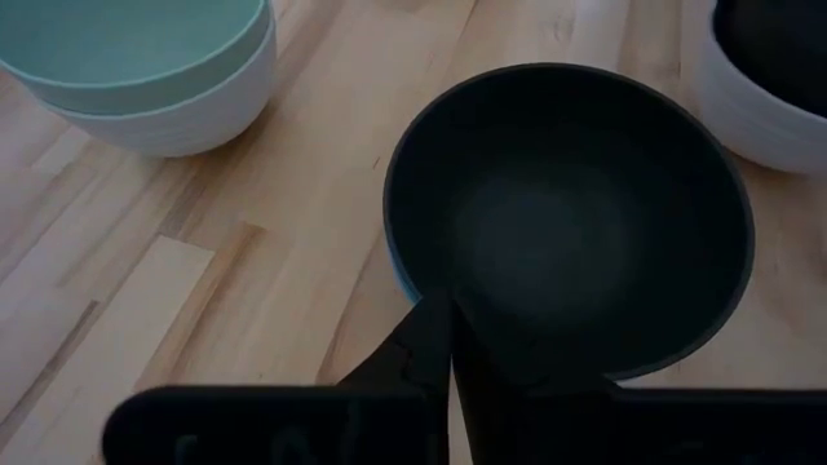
Which side edge, right or left, would the mint green round bowl at (110, 57) leave the frame through if it took the shortest horizontal path out? left
To centre the mint green round bowl at (110, 57) by trimming the frame, which side should I trim, left or right? right
